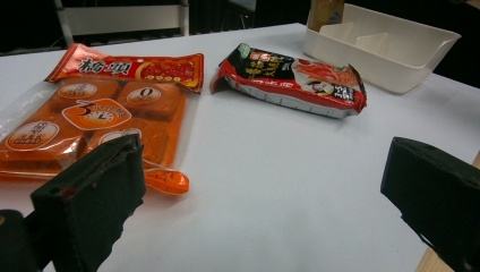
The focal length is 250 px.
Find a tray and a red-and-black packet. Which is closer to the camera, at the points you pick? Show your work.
Tray: at (390, 68), depth ≈ 39.5 cm
Red-and-black packet: at (294, 79), depth ≈ 33.6 cm
Depths: 33.6 < 39.5
Closer: red-and-black packet
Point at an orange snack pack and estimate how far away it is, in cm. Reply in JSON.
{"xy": [96, 119], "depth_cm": 22.6}
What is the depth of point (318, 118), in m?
0.320
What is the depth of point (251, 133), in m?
0.277
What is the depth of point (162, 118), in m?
0.250
